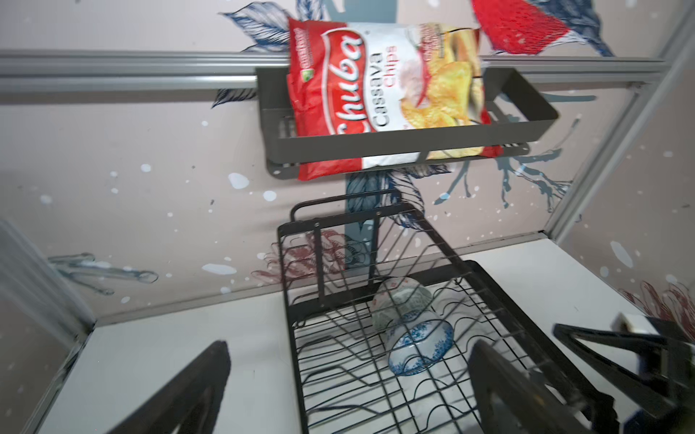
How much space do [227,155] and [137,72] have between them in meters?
0.149

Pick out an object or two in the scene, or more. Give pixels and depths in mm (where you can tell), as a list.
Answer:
- grey-green patterned bowl (400, 304): 402 mm
- blue-white floral bowl (417, 347)

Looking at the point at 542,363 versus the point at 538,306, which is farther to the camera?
the point at 538,306

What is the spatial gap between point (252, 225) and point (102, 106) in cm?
27.0

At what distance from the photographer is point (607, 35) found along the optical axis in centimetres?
46.6

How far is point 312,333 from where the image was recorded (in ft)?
1.485

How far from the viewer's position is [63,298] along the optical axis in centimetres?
44.7

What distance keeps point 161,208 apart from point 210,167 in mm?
115

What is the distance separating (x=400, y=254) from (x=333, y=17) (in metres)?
0.505

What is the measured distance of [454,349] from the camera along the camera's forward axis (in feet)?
1.432

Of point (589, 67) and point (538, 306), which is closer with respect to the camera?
point (589, 67)

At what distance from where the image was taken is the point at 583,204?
2.209 feet

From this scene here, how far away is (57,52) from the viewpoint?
10.71 inches

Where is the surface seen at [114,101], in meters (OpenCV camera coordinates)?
(-0.318, -0.140, 0.333)

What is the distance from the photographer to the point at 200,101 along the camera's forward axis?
362mm

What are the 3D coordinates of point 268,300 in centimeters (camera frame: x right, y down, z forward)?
(-16.7, 18.0, 52.6)

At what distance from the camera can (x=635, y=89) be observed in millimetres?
533

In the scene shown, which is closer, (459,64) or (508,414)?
(508,414)
